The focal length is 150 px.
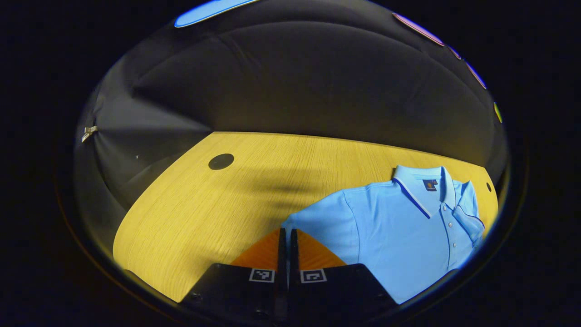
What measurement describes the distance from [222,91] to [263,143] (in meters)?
0.146

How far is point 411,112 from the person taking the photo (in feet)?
0.591

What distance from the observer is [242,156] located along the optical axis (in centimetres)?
24.6

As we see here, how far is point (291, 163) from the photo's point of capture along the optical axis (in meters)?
0.231

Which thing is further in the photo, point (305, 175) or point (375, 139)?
point (375, 139)

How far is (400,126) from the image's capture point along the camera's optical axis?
8.48 inches

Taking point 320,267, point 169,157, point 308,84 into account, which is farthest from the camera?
point 169,157

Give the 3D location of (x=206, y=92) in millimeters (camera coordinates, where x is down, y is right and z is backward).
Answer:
(-168, -175, -220)

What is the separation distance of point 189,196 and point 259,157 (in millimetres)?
137

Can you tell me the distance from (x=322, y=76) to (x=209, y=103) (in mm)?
232

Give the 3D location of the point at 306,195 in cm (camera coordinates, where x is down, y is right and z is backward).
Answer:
(4.2, 1.6, -18.5)

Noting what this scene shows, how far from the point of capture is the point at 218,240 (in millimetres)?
129

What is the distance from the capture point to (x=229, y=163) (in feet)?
0.751

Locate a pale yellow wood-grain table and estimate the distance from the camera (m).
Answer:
(204,200), 0.171 m

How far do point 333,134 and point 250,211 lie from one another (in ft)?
0.721

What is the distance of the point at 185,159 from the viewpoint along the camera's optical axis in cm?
24.3

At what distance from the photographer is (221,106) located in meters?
0.254

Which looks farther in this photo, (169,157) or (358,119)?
(169,157)

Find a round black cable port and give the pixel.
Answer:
(220, 161)
